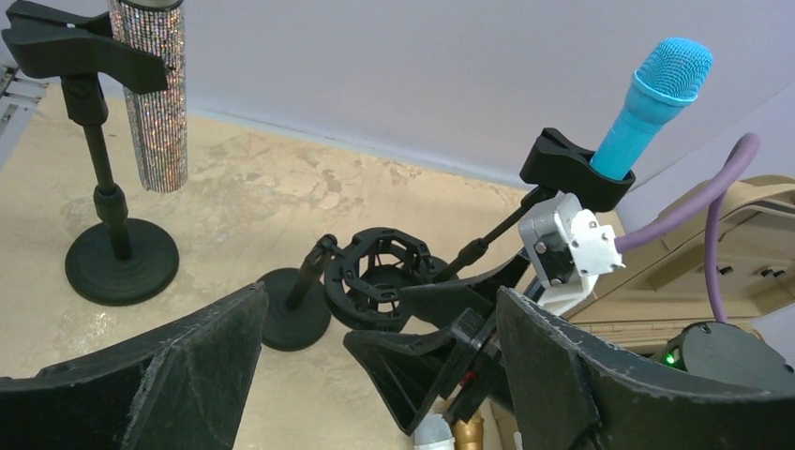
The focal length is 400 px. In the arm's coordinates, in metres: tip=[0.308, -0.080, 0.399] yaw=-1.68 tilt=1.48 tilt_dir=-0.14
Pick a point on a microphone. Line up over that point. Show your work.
Microphone: at (669, 77)
Spot straight below the gripper: (259, 443)
Offset right in the image ≈ 0.205 m
Offset up in the image ≈ 0.198 m
Image right, in the arm's axes = (cos(yaw), sin(yaw)) = (cos(-1.68), sin(-1.68)) = (-0.109, -0.994)
Image up, in the arm's axes = (-sin(yaw), cos(yaw)) = (0.994, -0.109)
Move = offset right · image right + offset up · image up = 0.205 · (-0.109, -0.994) + 0.198 · (0.994, -0.109) = (0.174, -0.225) m
New position = tip + move = (0.308, -0.080) + (0.174, -0.225) = (0.482, -0.305) m
Length of the move = √(0.174² + (-0.225)²) = 0.284 m
Lined up already (within 0.02 m)? 0.284 ≥ 0.02, so no
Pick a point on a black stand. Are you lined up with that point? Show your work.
Black stand: at (299, 316)
Spot straight below the gripper: (259, 443)
Offset right in the image ≈ 0.018 m
Offset up in the image ≈ 0.144 m
Image right, in the arm's axes = (cos(yaw), sin(yaw)) = (cos(-1.68), sin(-1.68)) = (-0.109, -0.994)
Image up, in the arm's axes = (-sin(yaw), cos(yaw)) = (0.994, -0.109)
Move = offset right · image right + offset up · image up = 0.018 · (-0.109, -0.994) + 0.144 · (0.994, -0.109) = (0.141, -0.034) m
New position = tip + move = (0.308, -0.080) + (0.141, -0.034) = (0.449, -0.114) m
Length of the move = √(0.141² + (-0.034)²) = 0.145 m
Lined up (within 0.02 m)? 0.145 ≥ 0.02, so no
